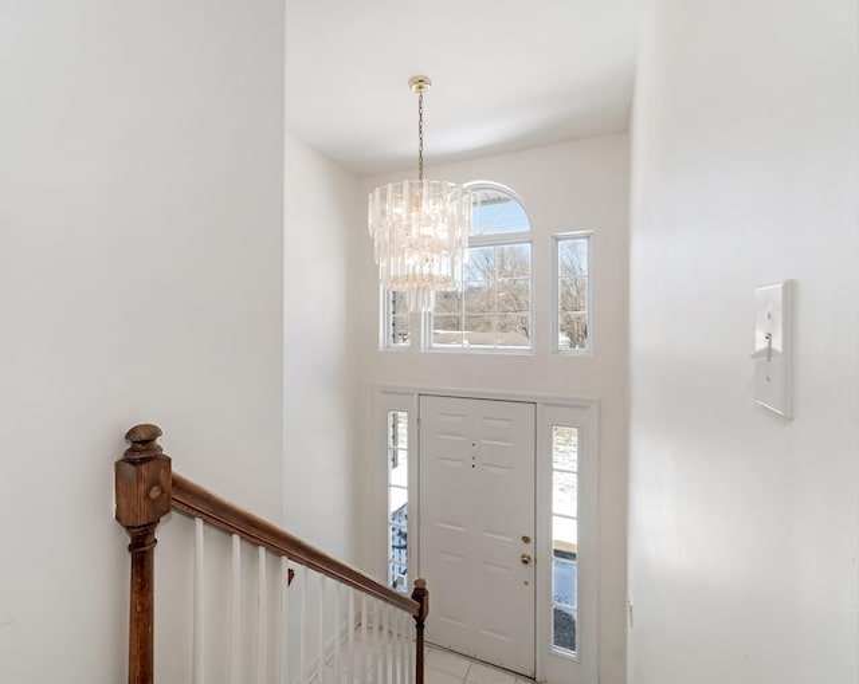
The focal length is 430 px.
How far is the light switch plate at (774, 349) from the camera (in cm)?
45.9
